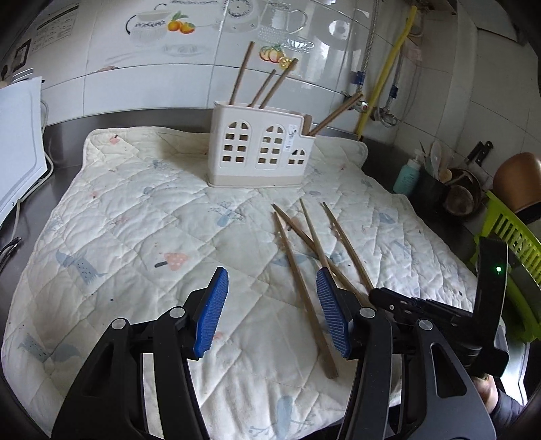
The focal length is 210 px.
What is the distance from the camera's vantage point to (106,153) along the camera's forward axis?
1.138 feet

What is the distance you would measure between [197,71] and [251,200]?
0.331 metres

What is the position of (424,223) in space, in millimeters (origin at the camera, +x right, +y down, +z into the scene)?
(388, 12, 433)

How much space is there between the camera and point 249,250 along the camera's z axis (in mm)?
246

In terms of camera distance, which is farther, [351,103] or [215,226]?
[351,103]

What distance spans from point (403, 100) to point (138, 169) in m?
0.841

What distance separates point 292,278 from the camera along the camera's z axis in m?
0.224

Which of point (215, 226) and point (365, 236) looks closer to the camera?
point (215, 226)

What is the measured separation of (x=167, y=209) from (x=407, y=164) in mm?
650

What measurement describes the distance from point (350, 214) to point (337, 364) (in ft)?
0.920

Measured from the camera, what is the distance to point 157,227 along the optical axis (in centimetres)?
23.9

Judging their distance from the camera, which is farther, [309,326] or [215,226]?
[215,226]

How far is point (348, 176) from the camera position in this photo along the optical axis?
550 millimetres

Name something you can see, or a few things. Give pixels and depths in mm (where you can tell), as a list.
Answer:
- green rack [507,237]
- white utensil holder [257,149]: 338 mm
- teal bottle [407,176]: 534 mm
- yellow hose [389,68]: 413 mm
- white appliance [17,146]
- quilted mat [135,220]: 237 mm

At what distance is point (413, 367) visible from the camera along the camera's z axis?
0.048 meters

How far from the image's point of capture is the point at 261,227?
287mm

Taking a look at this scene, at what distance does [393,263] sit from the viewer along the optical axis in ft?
0.904

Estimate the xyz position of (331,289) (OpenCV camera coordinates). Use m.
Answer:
(0.029, 0.035, 0.097)
